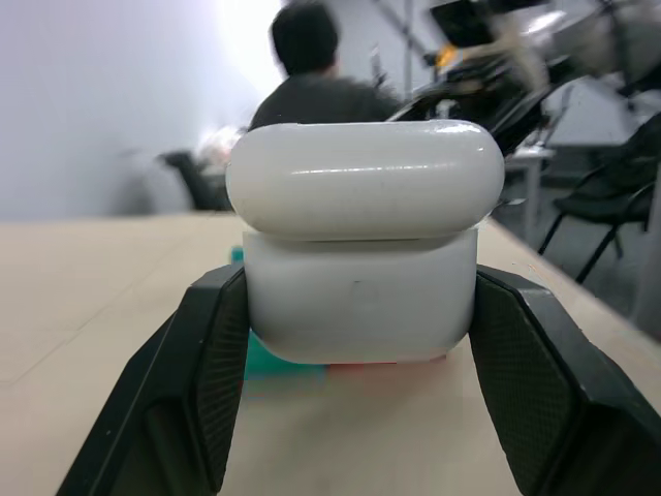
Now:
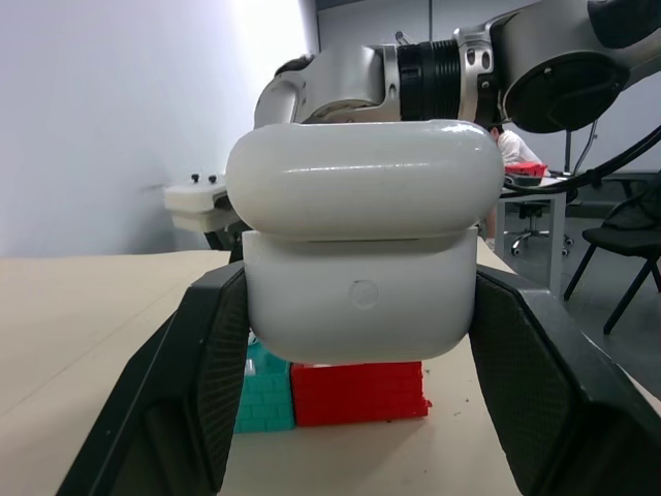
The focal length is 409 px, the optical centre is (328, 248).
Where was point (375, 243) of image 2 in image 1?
moved
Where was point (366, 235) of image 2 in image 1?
moved
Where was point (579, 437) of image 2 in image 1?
on the gripper
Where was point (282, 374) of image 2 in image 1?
hidden
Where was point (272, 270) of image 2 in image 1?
moved
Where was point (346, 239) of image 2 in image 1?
moved
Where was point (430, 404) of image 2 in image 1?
hidden
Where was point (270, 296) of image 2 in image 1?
moved
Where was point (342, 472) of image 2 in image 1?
[376, 401]
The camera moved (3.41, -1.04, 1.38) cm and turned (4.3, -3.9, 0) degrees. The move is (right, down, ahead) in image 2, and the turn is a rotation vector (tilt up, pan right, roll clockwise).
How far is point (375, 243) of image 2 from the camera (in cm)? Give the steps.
Match in image 1: it moved, so can't triangulate
Depth by eye ≈ 8.4 cm
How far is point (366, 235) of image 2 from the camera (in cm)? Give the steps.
Match in image 1: it moved, so can't triangulate
Depth by eye ≈ 8.1 cm
